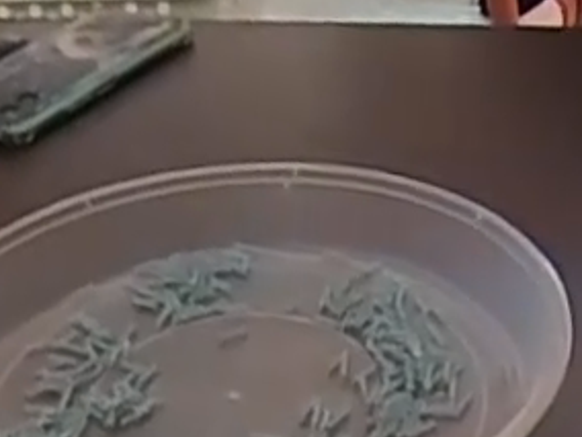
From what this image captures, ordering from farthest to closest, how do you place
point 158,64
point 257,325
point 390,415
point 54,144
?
point 158,64
point 54,144
point 257,325
point 390,415

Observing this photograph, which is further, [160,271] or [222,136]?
[222,136]

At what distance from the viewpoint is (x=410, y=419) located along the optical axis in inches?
17.71

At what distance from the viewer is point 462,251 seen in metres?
0.513

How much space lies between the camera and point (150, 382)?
0.485 metres

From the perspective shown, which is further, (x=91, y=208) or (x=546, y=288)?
(x=91, y=208)

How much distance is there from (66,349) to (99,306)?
30mm

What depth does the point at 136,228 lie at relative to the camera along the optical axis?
21.97 inches

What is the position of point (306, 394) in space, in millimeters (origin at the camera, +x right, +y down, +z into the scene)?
(6, 64, 471)

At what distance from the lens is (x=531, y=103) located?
2.581ft

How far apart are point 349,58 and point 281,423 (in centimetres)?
38.8

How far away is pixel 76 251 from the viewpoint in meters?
0.554

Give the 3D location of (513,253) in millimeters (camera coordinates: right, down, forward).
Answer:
(85, 13, 490)

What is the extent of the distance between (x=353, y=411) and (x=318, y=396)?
0.67 inches

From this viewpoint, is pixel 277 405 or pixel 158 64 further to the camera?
pixel 158 64

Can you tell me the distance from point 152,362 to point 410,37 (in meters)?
0.368

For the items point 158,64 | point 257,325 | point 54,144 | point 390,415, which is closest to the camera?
point 390,415

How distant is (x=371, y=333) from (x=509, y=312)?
0.054 meters

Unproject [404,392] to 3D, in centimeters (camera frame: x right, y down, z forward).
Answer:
(4.1, 6.3, 46.4)

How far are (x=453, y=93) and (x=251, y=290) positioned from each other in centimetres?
30.7

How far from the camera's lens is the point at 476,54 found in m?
0.794

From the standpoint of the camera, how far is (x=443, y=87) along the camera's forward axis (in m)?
0.799

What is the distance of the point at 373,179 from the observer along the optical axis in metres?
0.544
